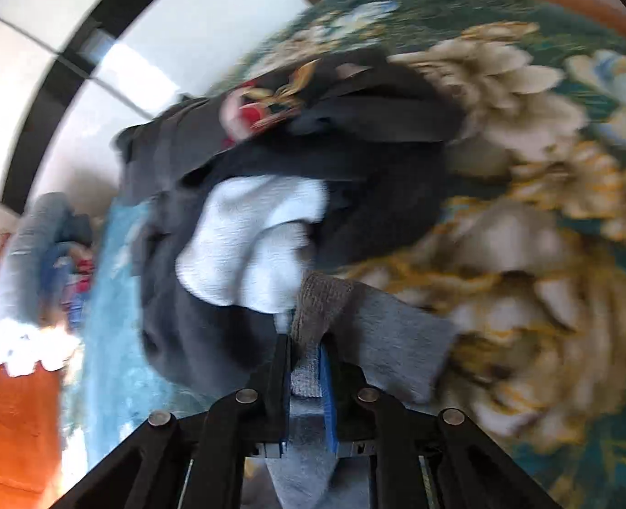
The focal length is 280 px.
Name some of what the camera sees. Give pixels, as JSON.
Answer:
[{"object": "grey pant leg", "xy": [324, 303]}]

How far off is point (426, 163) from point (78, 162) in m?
1.74

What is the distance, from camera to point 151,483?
37 mm

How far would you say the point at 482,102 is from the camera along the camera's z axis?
204 millimetres

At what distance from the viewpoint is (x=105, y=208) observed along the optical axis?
1347mm

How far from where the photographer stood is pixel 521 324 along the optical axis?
12.7 cm

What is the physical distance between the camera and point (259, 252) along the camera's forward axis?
0.16m

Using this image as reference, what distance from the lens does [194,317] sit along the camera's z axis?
16.1 centimetres

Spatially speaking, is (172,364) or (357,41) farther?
(357,41)

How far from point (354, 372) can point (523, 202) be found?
0.557ft

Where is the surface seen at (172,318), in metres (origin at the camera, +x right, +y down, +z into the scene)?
(-0.099, 0.044, 0.176)

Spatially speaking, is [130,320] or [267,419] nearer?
[267,419]

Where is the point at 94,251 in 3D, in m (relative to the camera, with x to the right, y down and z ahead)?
(-1.009, -0.029, 1.011)

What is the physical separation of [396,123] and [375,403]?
12.6 centimetres

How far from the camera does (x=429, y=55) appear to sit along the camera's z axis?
275mm

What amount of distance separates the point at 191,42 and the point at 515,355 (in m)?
1.55

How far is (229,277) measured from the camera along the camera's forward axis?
0.503 ft

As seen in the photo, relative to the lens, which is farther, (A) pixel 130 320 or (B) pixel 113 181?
(B) pixel 113 181
